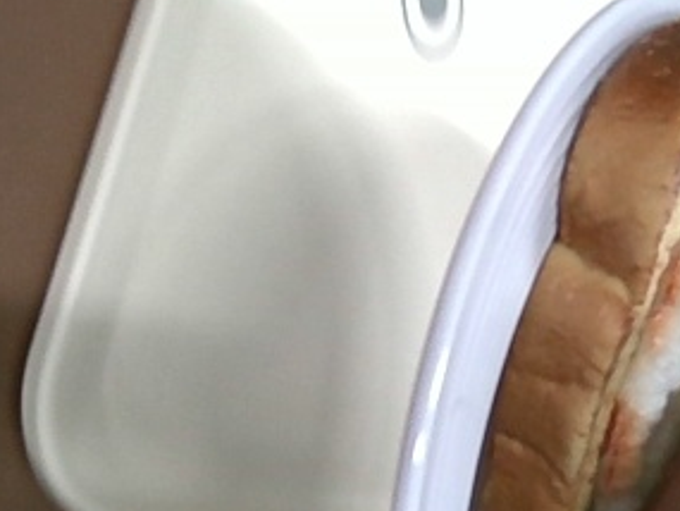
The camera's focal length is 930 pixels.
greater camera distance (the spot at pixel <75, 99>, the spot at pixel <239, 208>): spot at pixel <239, 208>
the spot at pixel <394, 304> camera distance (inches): 11.9
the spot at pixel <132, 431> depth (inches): 8.8
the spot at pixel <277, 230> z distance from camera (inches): 10.1
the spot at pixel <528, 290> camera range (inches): 6.1
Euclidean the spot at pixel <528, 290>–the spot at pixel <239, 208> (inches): 4.3
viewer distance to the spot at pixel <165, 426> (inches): 9.1
